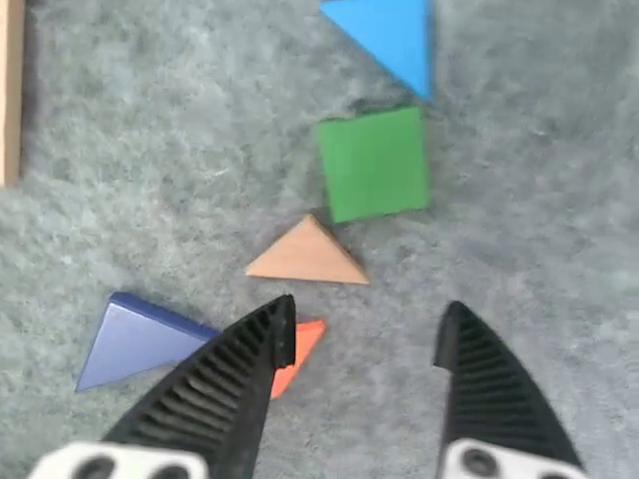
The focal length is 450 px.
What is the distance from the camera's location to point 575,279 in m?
0.191

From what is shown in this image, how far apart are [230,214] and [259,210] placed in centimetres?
1.1

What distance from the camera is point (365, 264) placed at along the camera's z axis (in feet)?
0.603

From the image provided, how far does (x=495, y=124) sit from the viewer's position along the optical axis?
0.166 meters

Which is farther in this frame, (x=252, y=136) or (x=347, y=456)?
(x=347, y=456)

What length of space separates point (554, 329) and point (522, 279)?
0.030 metres

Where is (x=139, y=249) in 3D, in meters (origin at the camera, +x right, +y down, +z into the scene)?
(-0.070, 0.004, 0.177)

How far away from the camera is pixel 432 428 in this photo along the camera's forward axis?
21.3 centimetres

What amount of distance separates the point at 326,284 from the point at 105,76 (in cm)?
11.0

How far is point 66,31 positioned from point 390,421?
201mm

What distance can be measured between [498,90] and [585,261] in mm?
80

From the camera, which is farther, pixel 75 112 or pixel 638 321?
pixel 638 321

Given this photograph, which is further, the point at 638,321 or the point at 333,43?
the point at 638,321

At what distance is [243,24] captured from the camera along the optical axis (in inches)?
5.94

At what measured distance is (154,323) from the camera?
0.590 ft

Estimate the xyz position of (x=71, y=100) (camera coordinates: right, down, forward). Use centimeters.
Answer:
(-8.6, -4.8, 15.8)

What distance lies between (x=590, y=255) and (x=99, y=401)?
217mm

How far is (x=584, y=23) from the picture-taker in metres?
0.155

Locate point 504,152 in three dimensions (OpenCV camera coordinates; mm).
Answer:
(69, -32, 170)

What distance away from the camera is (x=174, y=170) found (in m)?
0.167

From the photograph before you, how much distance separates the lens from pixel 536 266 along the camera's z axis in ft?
0.615
